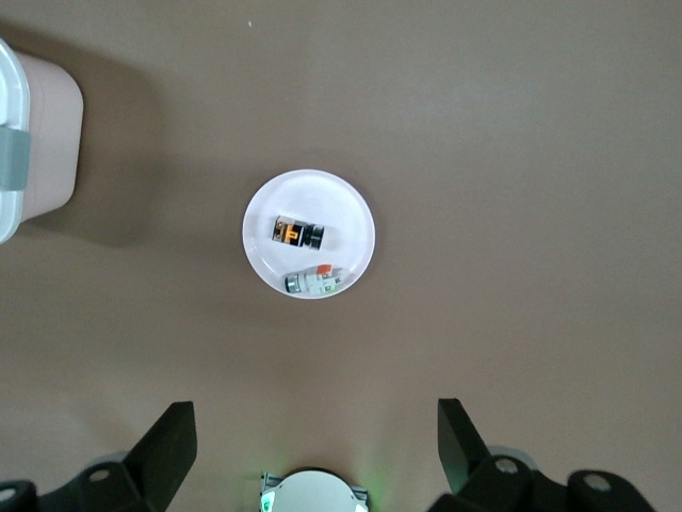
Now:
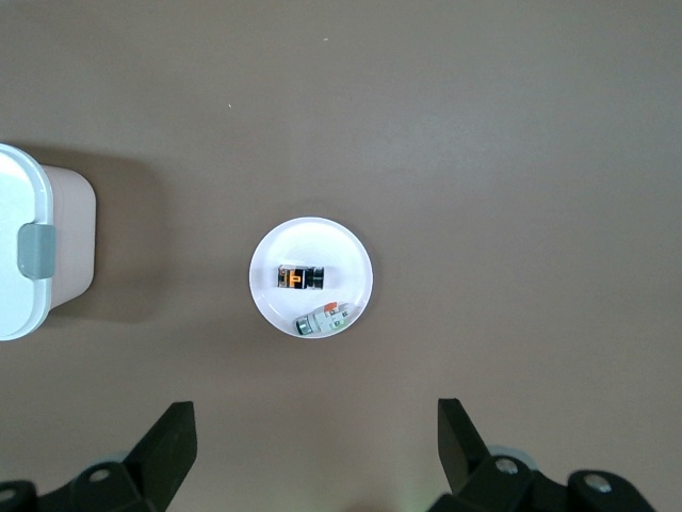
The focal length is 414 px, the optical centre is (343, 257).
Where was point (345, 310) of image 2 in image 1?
[339, 277]
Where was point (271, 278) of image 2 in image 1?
[266, 228]
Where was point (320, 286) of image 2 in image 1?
[317, 246]
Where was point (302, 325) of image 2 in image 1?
[290, 283]
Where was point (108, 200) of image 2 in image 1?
[97, 107]
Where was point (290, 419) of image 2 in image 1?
[263, 370]
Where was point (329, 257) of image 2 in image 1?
[332, 217]
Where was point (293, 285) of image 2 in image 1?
[289, 241]
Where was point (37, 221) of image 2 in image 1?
[10, 124]
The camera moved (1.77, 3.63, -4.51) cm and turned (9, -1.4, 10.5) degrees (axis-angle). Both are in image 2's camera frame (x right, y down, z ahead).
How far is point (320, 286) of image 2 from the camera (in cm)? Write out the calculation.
Same point in image 1: (317, 246)
Lens distortion: small
Without the rotation = (317, 246) rotated by (-9, 1.4, -10.5) degrees = (331, 315)
Parallax in y = 315 - 286 = 29 px
Pixels from centre = 315 - 257 = 58 px
Depth = (focal length * move down - pixels from centre * move ahead) / parallax = (414 * 3.63 - 58 * (-4.51)) / 29 = (1502.82 - (-261.58)) / 29 = 1764.4 / 29 = 60.8 cm
